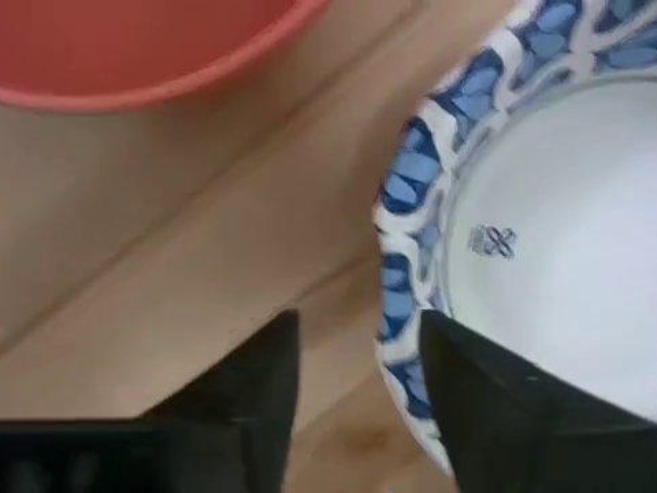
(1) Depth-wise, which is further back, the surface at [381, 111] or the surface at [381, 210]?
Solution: the surface at [381, 111]
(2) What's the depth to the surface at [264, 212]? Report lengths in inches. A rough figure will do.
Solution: 7 inches
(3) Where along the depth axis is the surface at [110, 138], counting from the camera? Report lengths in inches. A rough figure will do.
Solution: 7 inches
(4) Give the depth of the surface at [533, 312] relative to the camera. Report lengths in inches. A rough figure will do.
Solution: 7 inches
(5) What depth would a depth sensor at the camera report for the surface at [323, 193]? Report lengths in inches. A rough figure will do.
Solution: 7 inches
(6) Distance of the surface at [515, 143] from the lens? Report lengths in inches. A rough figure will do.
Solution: 7 inches
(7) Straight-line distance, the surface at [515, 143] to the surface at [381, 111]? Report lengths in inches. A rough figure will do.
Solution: 2 inches
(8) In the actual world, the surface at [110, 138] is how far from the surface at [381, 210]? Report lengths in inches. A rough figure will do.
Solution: 4 inches
